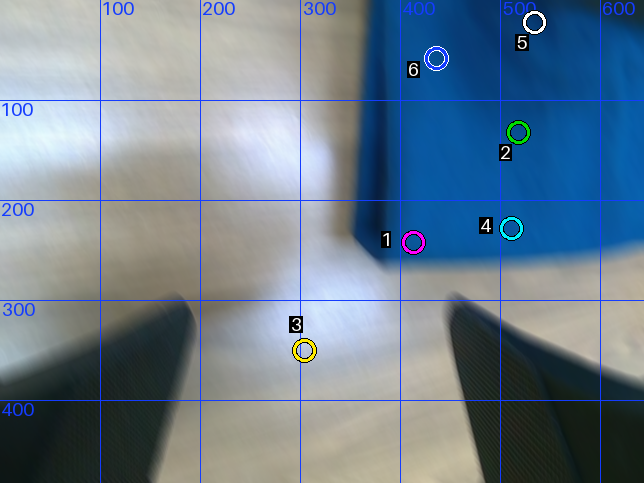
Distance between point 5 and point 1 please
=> Around 0.121 meters.
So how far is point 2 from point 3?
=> Around 0.144 meters.
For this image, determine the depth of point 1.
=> Around 0.189 meters.
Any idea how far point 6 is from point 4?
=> Around 0.086 meters.
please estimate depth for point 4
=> Around 0.214 meters.
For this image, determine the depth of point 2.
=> Around 0.213 meters.
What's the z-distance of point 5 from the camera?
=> Around 0.208 meters.
